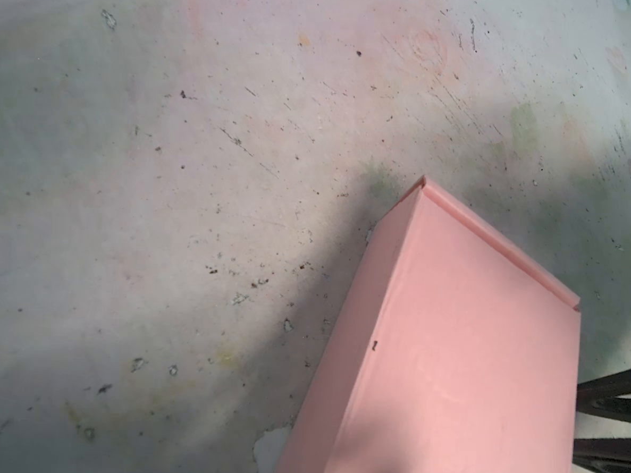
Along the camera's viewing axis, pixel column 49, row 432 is 4.7 inches out.
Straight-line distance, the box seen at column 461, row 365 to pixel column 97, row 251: 5.4 inches.
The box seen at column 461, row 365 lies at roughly 4.8 inches from the camera.
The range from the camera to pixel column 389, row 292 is 4.9 inches.
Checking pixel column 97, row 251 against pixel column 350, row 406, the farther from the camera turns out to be pixel column 97, row 251.
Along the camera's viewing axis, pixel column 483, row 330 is 5.1 inches out.
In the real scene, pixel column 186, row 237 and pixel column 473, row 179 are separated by 6.7 inches, point to point.
